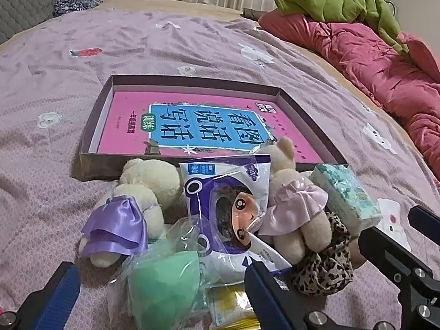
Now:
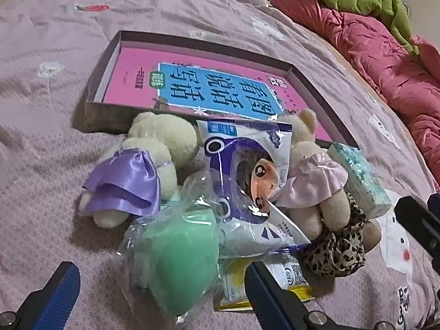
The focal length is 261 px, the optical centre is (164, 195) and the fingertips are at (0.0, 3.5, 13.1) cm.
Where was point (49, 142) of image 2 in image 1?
[51, 192]
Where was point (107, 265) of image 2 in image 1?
[105, 299]
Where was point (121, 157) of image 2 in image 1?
[111, 205]
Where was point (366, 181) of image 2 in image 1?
[351, 198]
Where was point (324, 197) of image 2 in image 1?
[302, 221]
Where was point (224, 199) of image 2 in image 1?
[203, 235]
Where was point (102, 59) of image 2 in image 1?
[95, 107]
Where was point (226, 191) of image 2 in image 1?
[206, 228]
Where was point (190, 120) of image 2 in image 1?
[174, 162]
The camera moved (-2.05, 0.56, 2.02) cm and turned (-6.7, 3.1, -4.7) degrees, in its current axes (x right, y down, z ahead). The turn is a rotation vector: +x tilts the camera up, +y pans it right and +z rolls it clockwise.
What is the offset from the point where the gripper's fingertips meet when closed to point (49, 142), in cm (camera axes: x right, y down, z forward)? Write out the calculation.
Same point in image 1: (51, 192)
Lens distortion: too large to triangulate
Depth by eye ≈ 20.0 cm
Right of the camera ≈ -9.6 cm
Down from the camera ≈ -4.5 cm
From the fingertips = (right, down, depth) - fingertips = (-9.6, -4.5, 20.0) - (0.0, 3.5, 13.1) = (-9.6, -8.0, 6.9) cm
Between the fingers? no
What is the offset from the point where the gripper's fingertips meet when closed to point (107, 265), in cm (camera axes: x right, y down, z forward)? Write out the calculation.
Same point in image 1: (105, 299)
Lens distortion: too large to triangulate
Depth by eye ≈ 16.1 cm
Right of the camera ≈ -3.7 cm
Down from the camera ≈ 4.5 cm
From the fingertips = (right, down, depth) - fingertips = (-3.7, 4.5, 16.1) - (0.0, 3.5, 13.1) = (-3.7, 1.0, 3.0) cm
Between the fingers? no
